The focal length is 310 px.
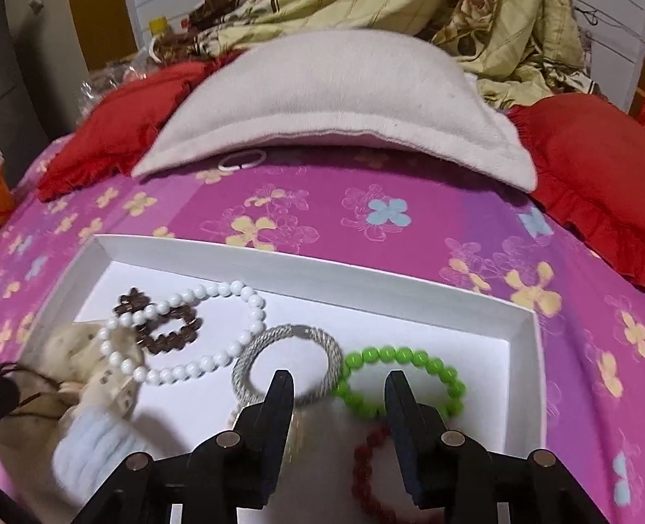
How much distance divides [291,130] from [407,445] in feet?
0.852

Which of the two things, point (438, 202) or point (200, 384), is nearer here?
point (200, 384)

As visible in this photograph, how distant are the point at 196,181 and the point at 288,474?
292 mm

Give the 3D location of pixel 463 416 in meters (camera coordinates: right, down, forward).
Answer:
(0.075, 0.080, 0.138)

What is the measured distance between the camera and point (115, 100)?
371mm

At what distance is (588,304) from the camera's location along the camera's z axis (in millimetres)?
172

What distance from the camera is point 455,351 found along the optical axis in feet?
0.534

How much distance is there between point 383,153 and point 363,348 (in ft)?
0.719

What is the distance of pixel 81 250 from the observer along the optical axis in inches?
8.28

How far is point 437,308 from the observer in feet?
0.534

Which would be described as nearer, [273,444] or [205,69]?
[273,444]

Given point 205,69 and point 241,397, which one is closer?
point 241,397

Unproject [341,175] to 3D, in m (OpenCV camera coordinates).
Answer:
(0.018, -0.083, 0.288)

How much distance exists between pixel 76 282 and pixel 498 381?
0.322 meters

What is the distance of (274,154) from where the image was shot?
32.4cm

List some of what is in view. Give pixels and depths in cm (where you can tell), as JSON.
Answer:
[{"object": "tray", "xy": [527, 376], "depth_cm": 12.9}, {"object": "silver rope bracelet", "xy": [281, 341]}, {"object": "white pearl bracelet", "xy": [209, 317]}, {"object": "green bead bracelet", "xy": [402, 358]}]

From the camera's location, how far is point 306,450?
13.4 centimetres

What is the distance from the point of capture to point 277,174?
29.9 centimetres
